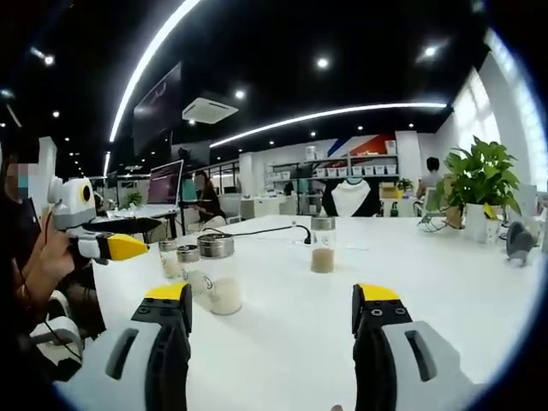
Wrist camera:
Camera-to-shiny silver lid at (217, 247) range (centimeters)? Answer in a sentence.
It's 22.9 cm away.

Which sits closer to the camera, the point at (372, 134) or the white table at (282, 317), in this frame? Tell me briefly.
Going with the white table at (282, 317).

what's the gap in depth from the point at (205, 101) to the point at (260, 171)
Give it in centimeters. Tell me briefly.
Around 356.3 cm, I think.

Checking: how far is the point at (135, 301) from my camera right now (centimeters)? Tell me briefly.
Roughly 22.8 cm from the viewpoint.

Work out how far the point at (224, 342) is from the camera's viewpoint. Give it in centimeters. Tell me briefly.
About 17.6 cm from the camera.

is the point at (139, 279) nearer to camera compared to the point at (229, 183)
Yep

